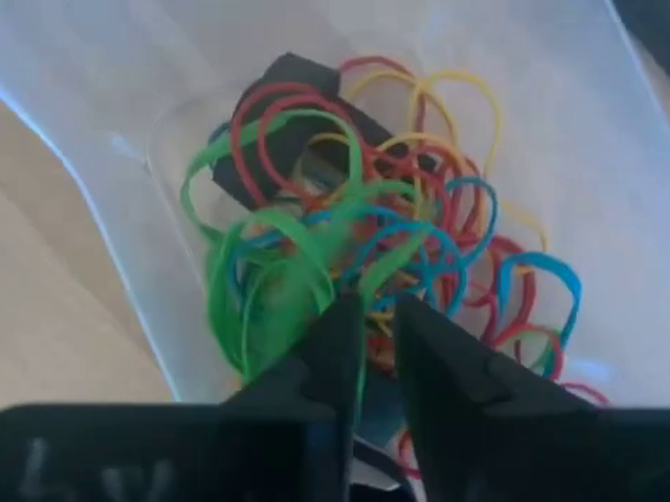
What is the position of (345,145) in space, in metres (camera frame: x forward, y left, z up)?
(0.143, -0.003, 0.033)

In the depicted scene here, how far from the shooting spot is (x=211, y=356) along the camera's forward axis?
17.1 cm

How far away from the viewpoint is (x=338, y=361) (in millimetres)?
72

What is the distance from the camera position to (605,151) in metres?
0.192

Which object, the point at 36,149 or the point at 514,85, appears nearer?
the point at 36,149

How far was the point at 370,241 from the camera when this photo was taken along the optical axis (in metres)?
0.136

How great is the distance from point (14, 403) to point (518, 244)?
7.92 inches

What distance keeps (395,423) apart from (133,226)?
0.392ft

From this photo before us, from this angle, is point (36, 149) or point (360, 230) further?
point (36, 149)

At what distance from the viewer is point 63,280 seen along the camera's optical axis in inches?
6.58

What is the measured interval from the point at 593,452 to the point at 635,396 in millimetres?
183

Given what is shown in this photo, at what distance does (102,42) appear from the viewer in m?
0.174

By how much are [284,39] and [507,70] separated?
3.68 inches

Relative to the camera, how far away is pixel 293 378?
66 mm

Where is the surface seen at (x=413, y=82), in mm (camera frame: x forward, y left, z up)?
(184, -32, 68)

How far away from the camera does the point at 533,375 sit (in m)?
0.069
